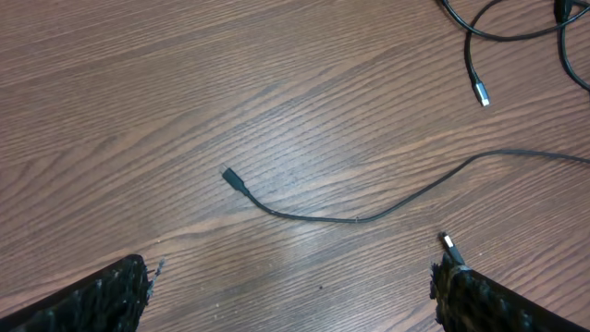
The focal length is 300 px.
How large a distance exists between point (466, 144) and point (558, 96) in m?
0.145

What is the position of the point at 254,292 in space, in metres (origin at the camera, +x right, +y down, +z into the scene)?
(-0.041, 0.129, 0.304)

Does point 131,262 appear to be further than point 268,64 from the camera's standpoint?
No

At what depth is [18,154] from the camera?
31.2cm

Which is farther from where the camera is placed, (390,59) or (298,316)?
(390,59)

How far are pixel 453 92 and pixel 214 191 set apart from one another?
0.306 m

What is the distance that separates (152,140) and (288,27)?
207mm

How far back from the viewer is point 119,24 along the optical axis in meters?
0.348

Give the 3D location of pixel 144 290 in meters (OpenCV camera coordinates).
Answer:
(-0.047, 0.039, 0.094)

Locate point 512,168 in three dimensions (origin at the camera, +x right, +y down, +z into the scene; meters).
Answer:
(0.257, 0.003, 0.351)

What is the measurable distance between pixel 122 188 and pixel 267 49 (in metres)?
0.223

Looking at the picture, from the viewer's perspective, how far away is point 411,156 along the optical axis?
34.4cm

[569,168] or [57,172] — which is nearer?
[57,172]

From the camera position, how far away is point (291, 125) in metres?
0.340

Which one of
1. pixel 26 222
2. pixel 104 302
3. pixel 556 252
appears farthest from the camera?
pixel 556 252

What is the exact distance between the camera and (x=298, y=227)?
1.048 feet

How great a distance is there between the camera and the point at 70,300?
0.065 m

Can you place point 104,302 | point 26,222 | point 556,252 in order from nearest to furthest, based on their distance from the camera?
1. point 104,302
2. point 26,222
3. point 556,252

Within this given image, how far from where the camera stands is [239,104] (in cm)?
34.0

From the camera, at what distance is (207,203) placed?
317 millimetres

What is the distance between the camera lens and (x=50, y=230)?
300mm

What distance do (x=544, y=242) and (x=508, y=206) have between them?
0.056 metres

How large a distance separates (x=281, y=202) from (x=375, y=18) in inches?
10.15
